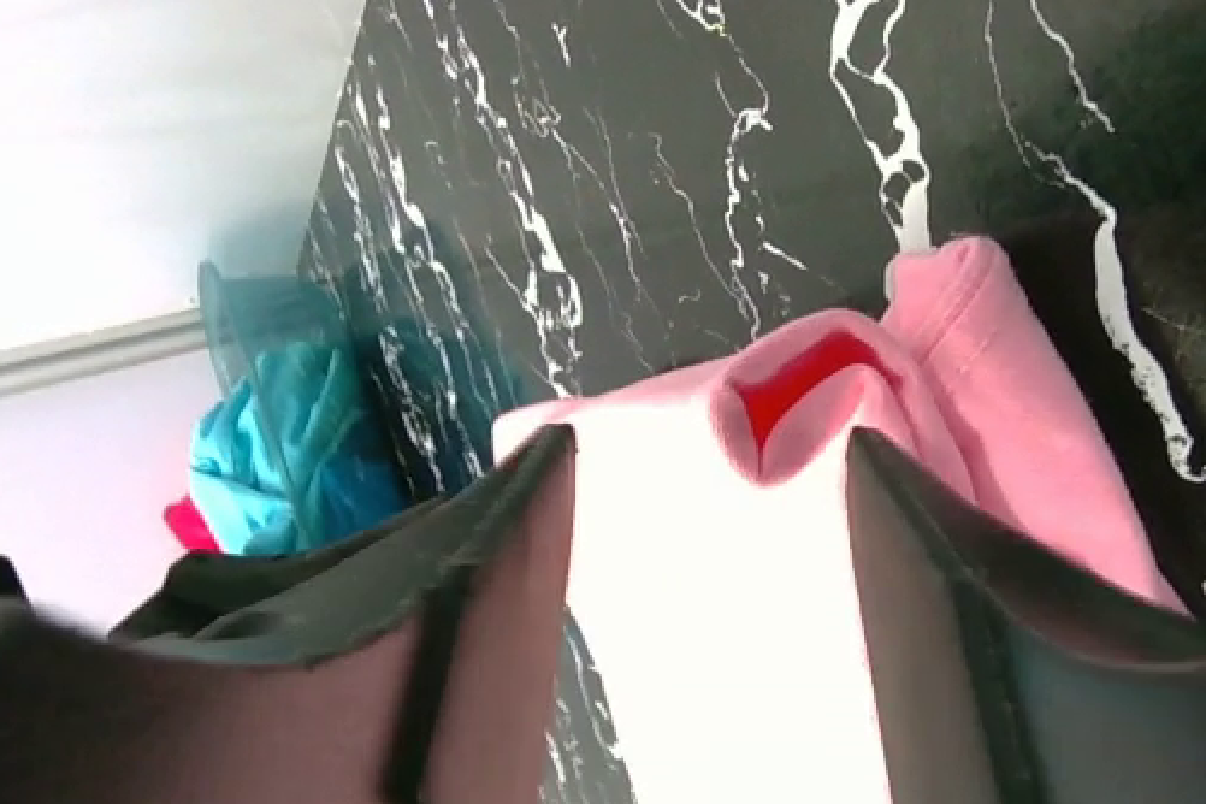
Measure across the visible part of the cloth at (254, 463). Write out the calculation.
Real span: about 12.6 cm
Edge pixels: (191, 488), (369, 420)
Apparent span = sqrt((369 - 191)^2 + (488 - 420)^2) = 191 px
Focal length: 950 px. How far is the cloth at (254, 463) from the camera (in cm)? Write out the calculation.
Depth = focal length * real span / apparent span = 950 * 12.6 / 191 = 62.7 cm
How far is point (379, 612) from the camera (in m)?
0.078
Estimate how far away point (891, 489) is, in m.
0.114
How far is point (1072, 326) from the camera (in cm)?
18.0
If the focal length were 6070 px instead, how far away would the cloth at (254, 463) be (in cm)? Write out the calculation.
Depth = focal length * real span / apparent span = 6070 * 12.6 / 191 = 400.4 cm
